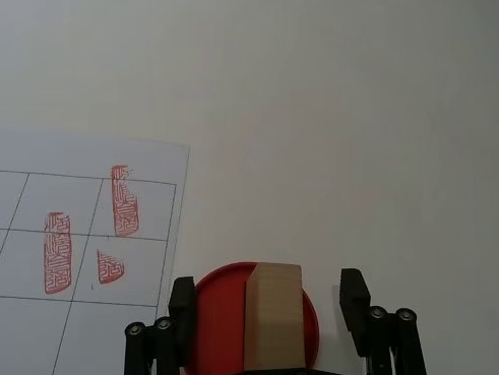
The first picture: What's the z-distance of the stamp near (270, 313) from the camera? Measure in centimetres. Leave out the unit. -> 16.1
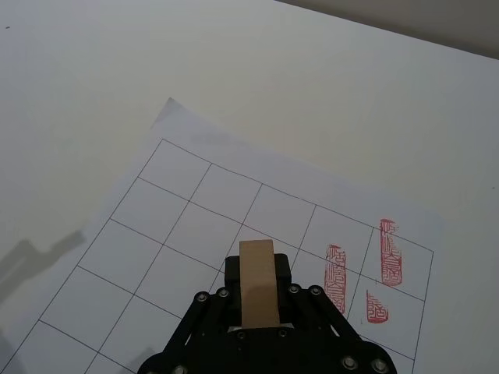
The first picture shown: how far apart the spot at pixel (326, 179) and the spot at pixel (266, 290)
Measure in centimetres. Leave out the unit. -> 10.0
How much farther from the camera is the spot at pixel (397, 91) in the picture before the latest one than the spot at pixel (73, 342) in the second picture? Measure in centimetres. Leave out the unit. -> 10.2
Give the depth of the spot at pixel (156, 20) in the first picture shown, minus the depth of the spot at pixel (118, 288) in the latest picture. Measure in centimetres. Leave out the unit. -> 9.2
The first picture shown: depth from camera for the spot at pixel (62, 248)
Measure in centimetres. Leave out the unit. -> 20.7
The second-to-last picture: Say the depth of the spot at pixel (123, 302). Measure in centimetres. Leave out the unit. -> 19.9
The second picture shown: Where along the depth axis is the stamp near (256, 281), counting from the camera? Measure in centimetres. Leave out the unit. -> 15.1
